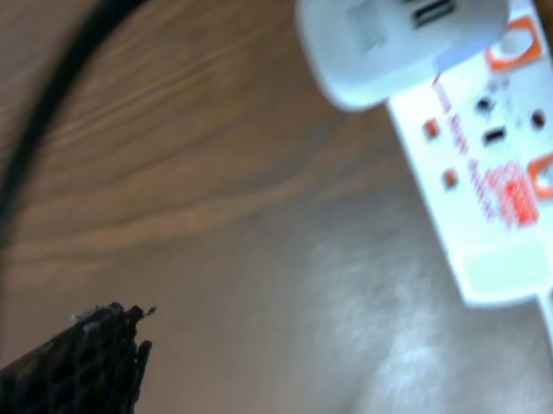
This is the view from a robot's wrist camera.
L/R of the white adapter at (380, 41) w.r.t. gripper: right
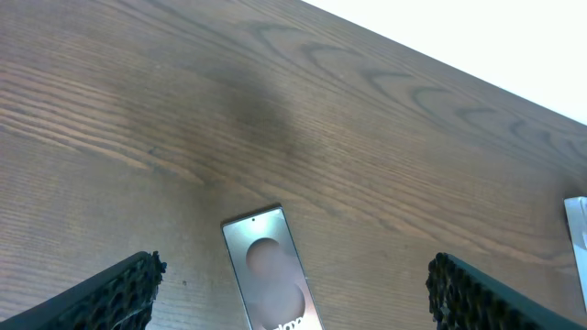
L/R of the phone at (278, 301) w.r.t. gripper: left
